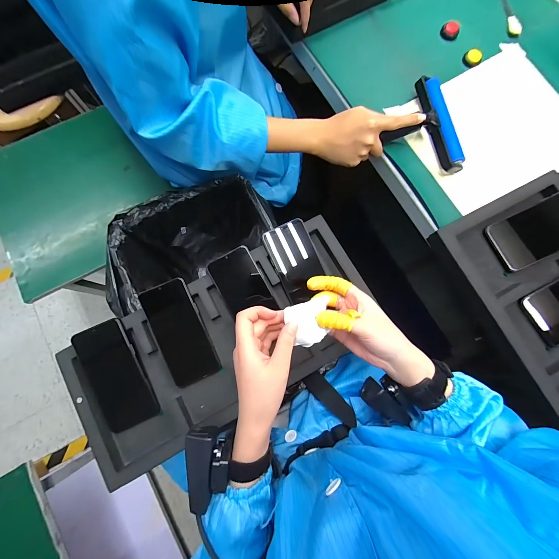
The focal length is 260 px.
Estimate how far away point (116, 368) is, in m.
0.40
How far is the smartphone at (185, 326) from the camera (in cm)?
42.5
